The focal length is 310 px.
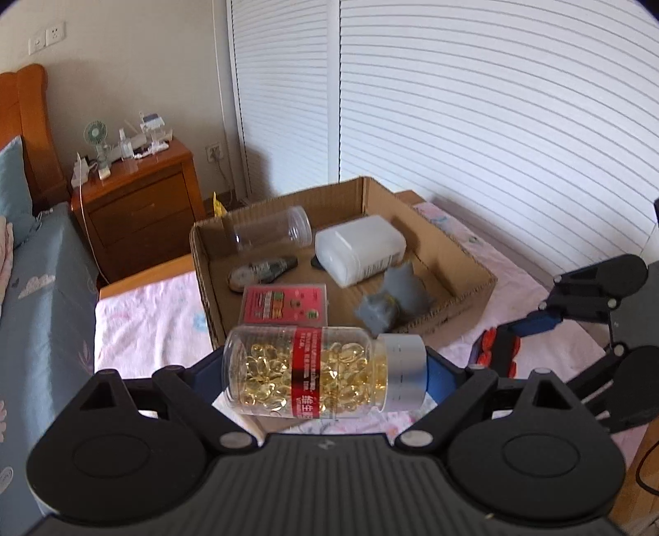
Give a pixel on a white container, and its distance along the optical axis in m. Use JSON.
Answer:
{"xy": [358, 252], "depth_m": 0.308}

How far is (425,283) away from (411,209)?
0.088 metres

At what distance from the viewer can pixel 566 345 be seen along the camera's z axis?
0.905 ft

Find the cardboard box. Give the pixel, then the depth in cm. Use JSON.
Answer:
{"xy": [474, 264], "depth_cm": 27.7}

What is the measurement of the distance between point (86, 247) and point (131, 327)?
2.682 feet

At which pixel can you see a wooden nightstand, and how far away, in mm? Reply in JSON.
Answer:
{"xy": [136, 206], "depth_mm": 894}

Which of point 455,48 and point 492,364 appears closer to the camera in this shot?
point 492,364

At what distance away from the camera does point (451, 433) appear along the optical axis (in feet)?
0.203

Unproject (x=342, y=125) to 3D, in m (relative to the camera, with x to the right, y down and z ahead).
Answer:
(0.041, -0.394, 0.730)

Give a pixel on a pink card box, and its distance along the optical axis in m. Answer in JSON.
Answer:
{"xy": [284, 305], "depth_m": 0.303}

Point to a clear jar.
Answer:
(272,231)

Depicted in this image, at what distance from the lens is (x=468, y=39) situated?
0.361m

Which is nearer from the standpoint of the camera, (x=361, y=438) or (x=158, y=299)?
(x=361, y=438)

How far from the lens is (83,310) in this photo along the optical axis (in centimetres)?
61.4

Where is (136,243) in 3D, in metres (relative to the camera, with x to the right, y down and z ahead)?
(-0.699, -0.122, 0.968)

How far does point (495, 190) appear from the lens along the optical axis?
485mm

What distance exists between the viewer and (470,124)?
1.504 ft

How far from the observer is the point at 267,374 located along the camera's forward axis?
120 mm

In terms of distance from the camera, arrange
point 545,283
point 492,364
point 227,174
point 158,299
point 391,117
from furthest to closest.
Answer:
point 227,174, point 391,117, point 545,283, point 158,299, point 492,364

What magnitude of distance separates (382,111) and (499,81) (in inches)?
11.50

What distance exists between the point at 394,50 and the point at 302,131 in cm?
48.4

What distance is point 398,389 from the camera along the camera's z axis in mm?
122
